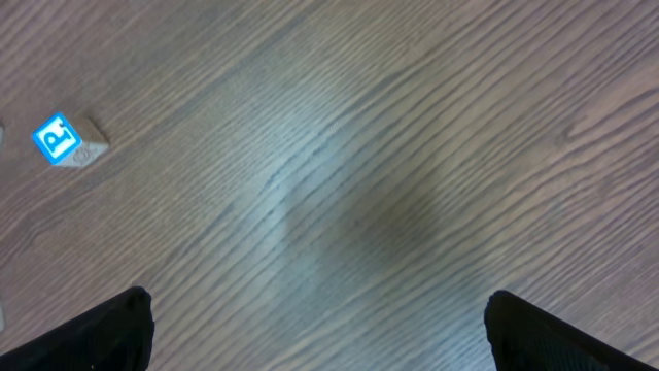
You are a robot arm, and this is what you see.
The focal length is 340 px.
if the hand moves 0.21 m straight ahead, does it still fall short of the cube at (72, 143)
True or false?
false
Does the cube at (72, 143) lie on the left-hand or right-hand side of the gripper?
left
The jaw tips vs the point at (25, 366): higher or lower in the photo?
higher
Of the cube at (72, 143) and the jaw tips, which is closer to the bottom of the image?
the jaw tips
